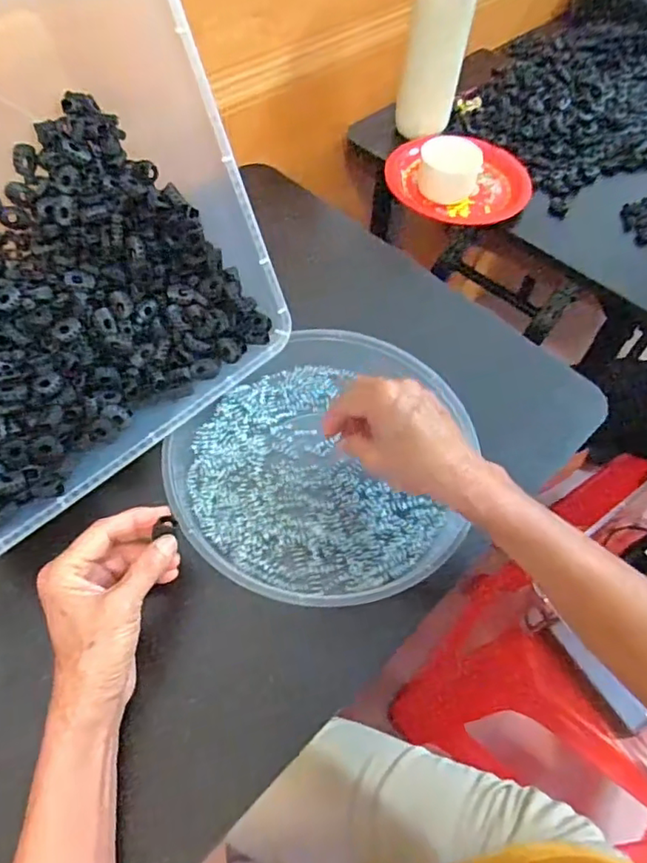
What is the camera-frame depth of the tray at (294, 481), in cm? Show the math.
Edge pixels: (162, 447), (478, 447)
Real size parallel to the image plane ≈ 24.9 cm
Size in pixels = 478 - 162 = 316 px
Focal length ≈ 570 px
Depth = focal length × real size / size in pixels = 570 × 24.9 / 316 = 44.9 cm
